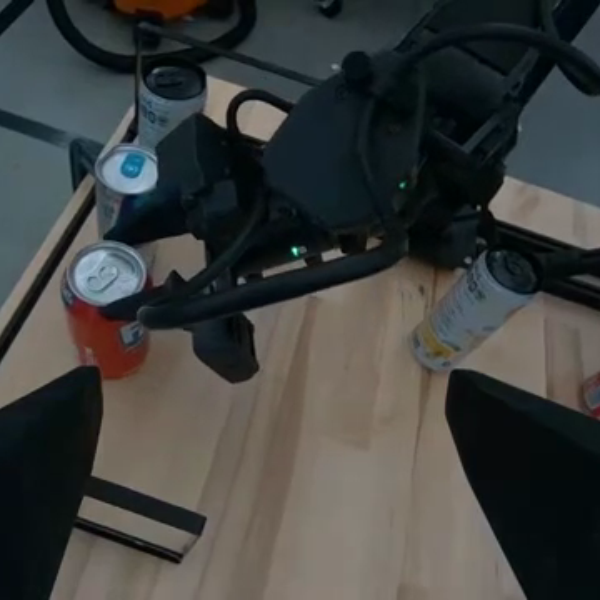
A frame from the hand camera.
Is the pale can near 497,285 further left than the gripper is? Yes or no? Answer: No
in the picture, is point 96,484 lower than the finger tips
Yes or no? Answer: Yes
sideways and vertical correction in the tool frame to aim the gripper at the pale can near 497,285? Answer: Right by 8.0 inches; down by 3.2 inches
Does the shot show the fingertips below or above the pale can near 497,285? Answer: Below
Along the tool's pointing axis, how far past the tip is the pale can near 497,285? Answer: 13.0 inches
